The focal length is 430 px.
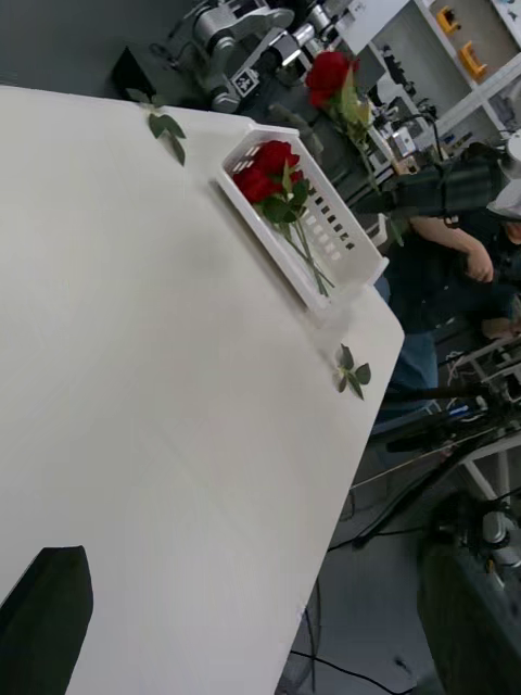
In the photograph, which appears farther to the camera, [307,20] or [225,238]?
[307,20]

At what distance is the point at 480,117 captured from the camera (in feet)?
14.96

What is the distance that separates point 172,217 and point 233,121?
510 mm

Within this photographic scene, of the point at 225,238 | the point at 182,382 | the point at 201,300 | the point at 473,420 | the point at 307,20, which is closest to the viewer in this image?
the point at 182,382

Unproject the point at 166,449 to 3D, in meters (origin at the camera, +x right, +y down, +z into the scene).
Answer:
(-0.098, 0.108, 0.455)

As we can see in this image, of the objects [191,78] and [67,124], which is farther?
[191,78]

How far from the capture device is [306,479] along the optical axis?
0.59 metres

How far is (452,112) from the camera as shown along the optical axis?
15.213 ft

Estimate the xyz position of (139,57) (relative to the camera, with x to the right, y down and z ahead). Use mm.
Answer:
(-594, -1456, 2106)

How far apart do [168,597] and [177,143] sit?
0.71 m

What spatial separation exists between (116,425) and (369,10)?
2.95 m

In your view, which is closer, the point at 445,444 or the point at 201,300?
the point at 201,300

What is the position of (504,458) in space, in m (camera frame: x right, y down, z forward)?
(1.991, 0.901, 3.418)

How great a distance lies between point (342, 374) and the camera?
0.81 m

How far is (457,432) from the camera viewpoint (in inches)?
51.75

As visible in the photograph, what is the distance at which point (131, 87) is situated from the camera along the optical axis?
6.962 ft

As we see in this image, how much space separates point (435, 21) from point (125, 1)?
3.39m

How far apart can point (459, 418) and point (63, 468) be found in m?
1.24

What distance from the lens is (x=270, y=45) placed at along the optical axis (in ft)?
6.12

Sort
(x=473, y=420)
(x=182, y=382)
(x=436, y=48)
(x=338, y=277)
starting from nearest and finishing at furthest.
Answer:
(x=182, y=382), (x=338, y=277), (x=473, y=420), (x=436, y=48)

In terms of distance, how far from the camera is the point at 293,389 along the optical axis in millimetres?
671

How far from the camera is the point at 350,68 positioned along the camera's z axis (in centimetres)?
61.4

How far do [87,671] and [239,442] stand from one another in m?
0.27
